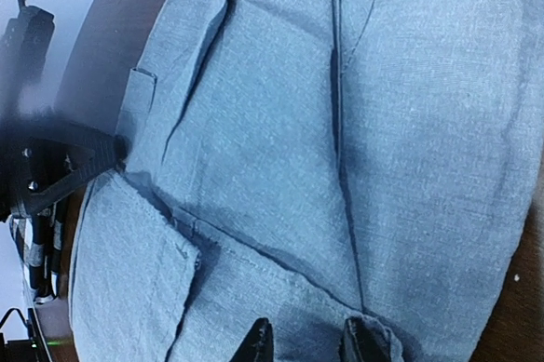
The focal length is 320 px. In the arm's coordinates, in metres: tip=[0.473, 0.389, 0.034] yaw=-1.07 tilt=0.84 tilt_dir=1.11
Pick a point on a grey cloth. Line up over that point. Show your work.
Grey cloth: at (333, 116)
Spot straight below the gripper: (307, 334)
Error right in the picture ≈ 0.014 m
Error up in the picture ≈ 0.069 m
Picture right, in the arm's axes = (cos(yaw), sin(yaw)) = (cos(-1.07), sin(-1.07)) = (0.480, -0.877)
Picture up, in the arm's axes = (-sin(yaw), cos(yaw)) = (0.877, 0.480)
Move = error right × picture right + error up × picture up = 0.014 × (0.480, -0.877) + 0.069 × (0.877, 0.480) = (0.067, 0.021) m
Goal = tip + move = (0.473, 0.389) + (0.067, 0.021) = (0.540, 0.410) m
Length of the move = √(0.067² + 0.021²) = 0.070 m
Lined up to begin with (within 0.02 m)? 0.070 ≥ 0.02, so no
